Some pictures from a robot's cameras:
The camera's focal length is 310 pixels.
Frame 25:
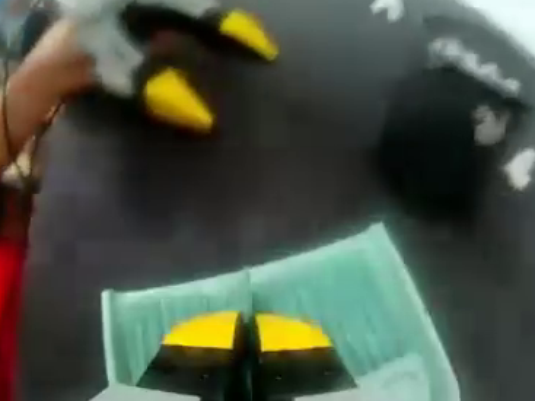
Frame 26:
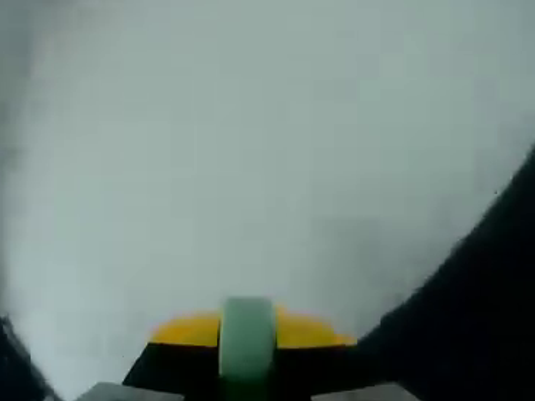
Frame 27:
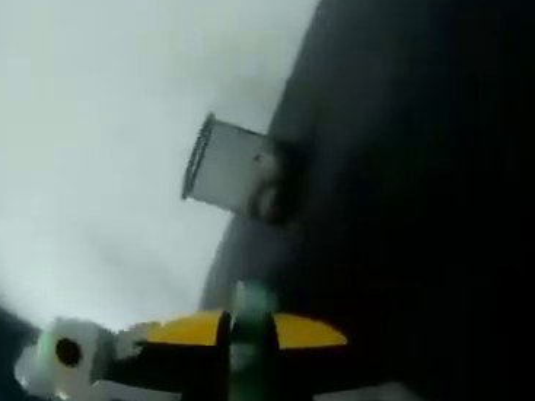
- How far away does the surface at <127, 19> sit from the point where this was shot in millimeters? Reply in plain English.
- 483 millimetres or so.
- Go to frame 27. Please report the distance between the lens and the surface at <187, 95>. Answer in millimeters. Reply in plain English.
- 596 millimetres or so.
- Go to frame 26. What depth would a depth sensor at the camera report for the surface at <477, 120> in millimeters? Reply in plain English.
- It's about 424 millimetres away.
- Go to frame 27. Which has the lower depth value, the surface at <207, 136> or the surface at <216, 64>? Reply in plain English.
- The surface at <207, 136> is nearer the lens.
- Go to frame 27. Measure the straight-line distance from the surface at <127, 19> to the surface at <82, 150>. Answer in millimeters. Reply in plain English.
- They're about 372 millimetres apart.
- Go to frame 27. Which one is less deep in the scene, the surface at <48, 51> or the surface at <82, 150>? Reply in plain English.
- The surface at <48, 51> is closer to the camera.
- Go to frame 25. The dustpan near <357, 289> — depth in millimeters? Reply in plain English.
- Looks like 144 millimetres.
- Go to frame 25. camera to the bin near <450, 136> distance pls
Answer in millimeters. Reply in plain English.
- Close to 213 millimetres.
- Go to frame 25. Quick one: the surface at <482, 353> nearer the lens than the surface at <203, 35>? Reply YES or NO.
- YES
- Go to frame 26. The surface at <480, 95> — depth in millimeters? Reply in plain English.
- 411 millimetres, roughly.
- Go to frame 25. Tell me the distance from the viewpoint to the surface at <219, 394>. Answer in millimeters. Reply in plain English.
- About 65 millimetres from the camera.
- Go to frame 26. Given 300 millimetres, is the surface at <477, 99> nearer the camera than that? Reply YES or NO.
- NO
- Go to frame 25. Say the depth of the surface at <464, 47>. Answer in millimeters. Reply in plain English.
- 309 millimetres from the camera.
